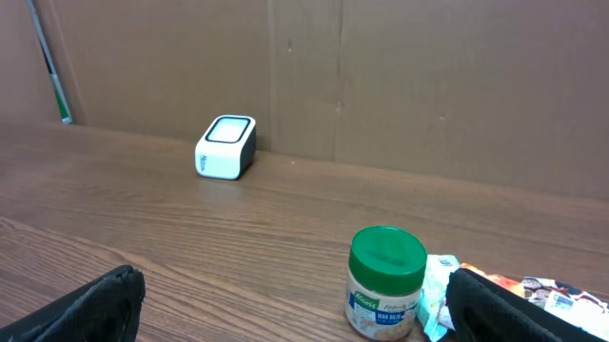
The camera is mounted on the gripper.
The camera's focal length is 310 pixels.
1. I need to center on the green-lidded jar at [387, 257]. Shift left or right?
right
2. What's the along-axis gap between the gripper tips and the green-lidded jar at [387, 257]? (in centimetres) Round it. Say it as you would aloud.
thirteen centimetres
